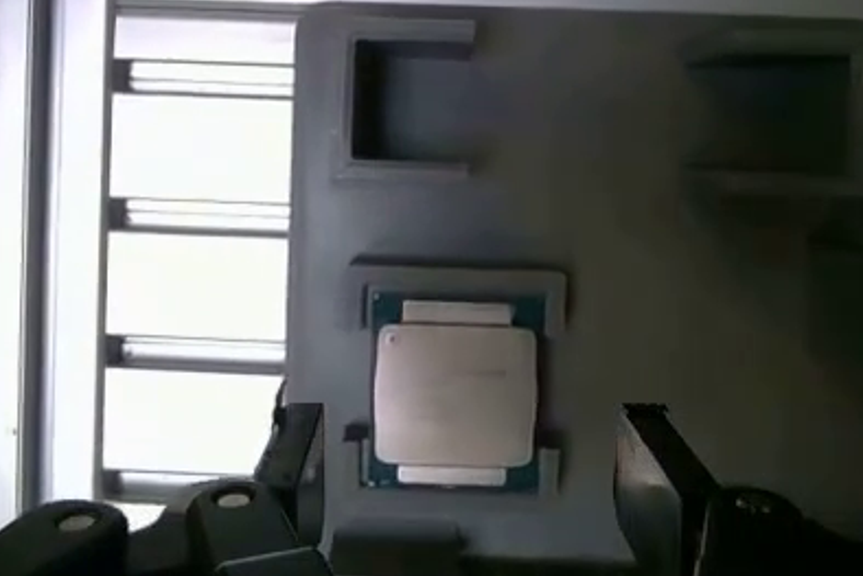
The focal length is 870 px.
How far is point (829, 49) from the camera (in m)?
0.201
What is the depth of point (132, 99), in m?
0.247
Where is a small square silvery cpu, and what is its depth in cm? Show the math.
Position in the image: (454, 386)
Endpoints: (373, 404), (537, 404)
Apparent span = 537 - 373 = 164 px
Physical span ≈ 4.3 cm
Distance from the camera = focal length × physical span / apparent span = 870 × 4.3 / 164 = 22.8 cm
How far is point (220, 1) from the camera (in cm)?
24.6
